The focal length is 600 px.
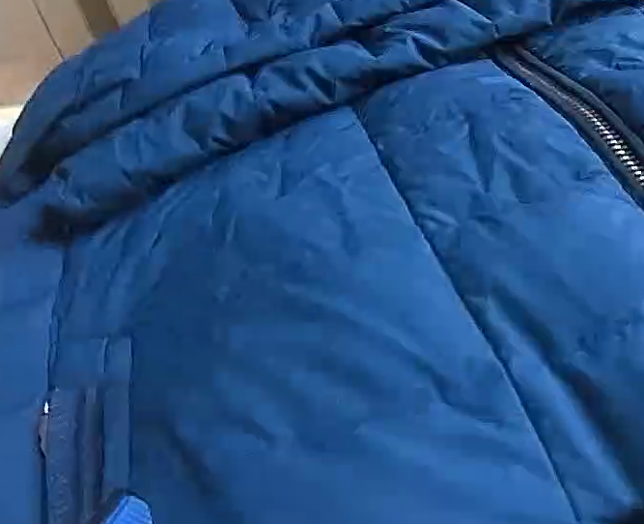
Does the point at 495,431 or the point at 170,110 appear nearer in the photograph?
the point at 495,431

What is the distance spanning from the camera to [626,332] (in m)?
0.122

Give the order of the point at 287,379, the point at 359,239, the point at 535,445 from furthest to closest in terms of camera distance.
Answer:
the point at 359,239 > the point at 287,379 > the point at 535,445

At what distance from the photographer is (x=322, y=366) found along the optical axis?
13.0 cm

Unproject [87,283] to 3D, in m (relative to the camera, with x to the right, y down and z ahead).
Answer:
(-0.083, 0.006, 0.201)

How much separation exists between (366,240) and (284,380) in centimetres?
4.7

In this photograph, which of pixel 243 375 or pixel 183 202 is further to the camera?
pixel 183 202

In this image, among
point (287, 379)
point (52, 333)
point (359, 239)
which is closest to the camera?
point (287, 379)

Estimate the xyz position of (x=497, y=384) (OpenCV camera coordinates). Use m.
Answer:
(0.037, 0.025, 0.119)

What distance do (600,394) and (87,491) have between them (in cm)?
12.7

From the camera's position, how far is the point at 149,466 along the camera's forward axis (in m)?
0.134

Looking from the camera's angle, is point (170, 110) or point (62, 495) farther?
point (170, 110)

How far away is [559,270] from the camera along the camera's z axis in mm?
140

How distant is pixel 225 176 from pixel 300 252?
0.060 m

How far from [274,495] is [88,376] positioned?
81mm

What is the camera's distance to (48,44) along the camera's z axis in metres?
1.038

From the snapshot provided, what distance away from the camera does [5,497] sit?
0.493ft

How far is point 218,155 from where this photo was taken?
21.4cm

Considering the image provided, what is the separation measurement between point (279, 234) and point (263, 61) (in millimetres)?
80

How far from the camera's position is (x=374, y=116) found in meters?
0.204

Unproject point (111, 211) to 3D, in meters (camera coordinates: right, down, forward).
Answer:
(-0.080, -0.020, 0.218)

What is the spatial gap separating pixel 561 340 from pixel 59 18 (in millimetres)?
1167

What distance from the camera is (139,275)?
7.32 inches
